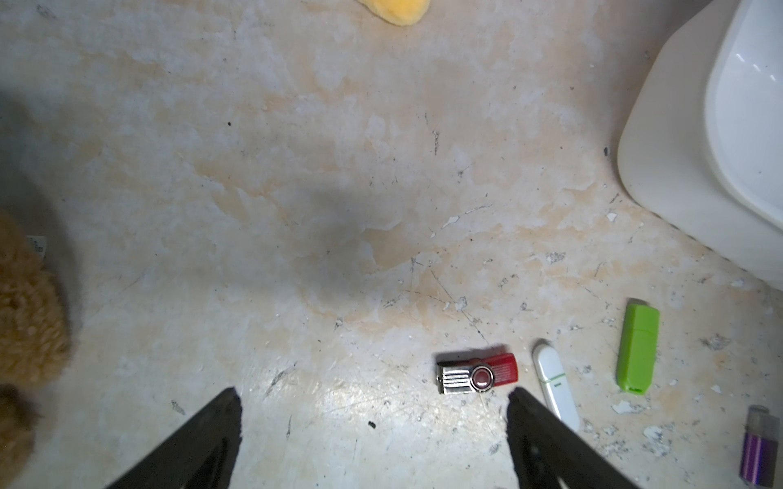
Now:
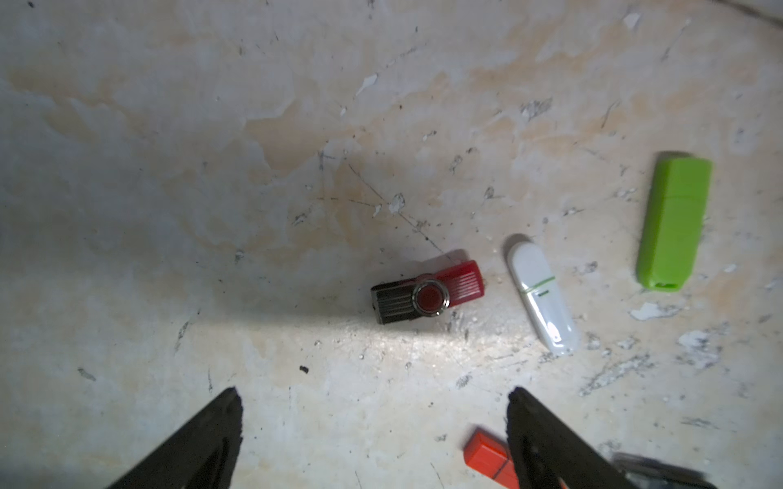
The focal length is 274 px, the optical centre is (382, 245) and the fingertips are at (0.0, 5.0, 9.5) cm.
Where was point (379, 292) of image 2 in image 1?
[443, 367]
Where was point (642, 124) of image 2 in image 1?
[618, 278]
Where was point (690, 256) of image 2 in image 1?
[650, 371]
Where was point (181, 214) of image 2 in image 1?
[300, 284]
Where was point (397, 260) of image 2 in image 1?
[456, 344]
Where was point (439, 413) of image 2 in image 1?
[473, 475]
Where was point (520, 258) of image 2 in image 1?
[543, 356]
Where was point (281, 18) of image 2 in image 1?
[402, 170]
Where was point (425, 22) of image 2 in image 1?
[492, 192]
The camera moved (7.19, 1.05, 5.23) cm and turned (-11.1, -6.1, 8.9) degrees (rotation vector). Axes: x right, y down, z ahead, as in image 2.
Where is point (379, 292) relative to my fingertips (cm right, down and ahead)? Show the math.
In image 1: (443, 367)
Lens distortion: small
Corrected for the turn = (443, 367) rotated by (11.1, 6.1, -8.9) degrees = (484, 298)
Parallax in x = 484 − 379 = 105 px
Pixels from centre = 484 − 382 = 102 px
Depth = (focal length × move right − pixels from centre × move ahead) ÷ parallax = (274 × 7.19 − 102 × 5.23) ÷ 105 = (1970.06 − 533.46) ÷ 105 = 1436.6 ÷ 105 = 13.7 cm
Right of the camera ≈ -0.2 cm
Down from the camera ≈ 2.2 cm
Offset = (right, down, depth) − fingertips = (-0.2, 2.2, 13.7) − (0.0, 5.0, 9.5) = (-0.2, -2.8, 4.2) cm
Is that point where the fingertips would close? no
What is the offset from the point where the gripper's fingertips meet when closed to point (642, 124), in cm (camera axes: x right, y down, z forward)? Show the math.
In image 1: (618, 278)
Lens distortion: small, but non-square pixels can throw off triangulation
Depth by eye ≈ 13.0 cm
Right of the camera ≈ 12.4 cm
Down from the camera ≈ -5.4 cm
Offset = (right, down, depth) − fingertips = (12.4, -5.4, 13.0) − (0.0, 5.0, 9.5) = (12.4, -10.4, 3.5) cm
Is that point where the fingertips would close? no
